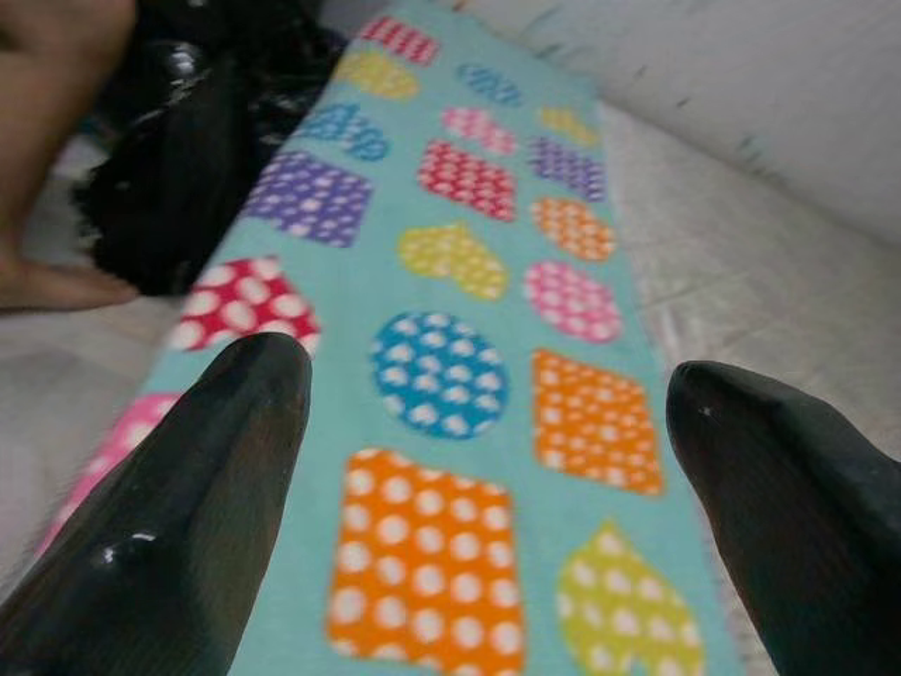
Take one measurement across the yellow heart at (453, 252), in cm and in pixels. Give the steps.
Real span ≈ 12.3 cm
Endpoints: (405, 234), (507, 274)
Span in the image = √((507 - 405)² + (274 - 234)²) = 110 px
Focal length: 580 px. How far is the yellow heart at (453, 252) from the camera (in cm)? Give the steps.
Depth = focal length · real span / span in the image = 580 · 12.3 / 110 = 64.9 cm
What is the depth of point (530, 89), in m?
1.061
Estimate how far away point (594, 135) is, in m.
1.053
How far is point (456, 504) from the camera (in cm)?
42.4
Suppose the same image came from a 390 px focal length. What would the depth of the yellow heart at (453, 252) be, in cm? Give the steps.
Depth = focal length · real span / span in the image = 390 · 12.3 / 110 = 43.6 cm
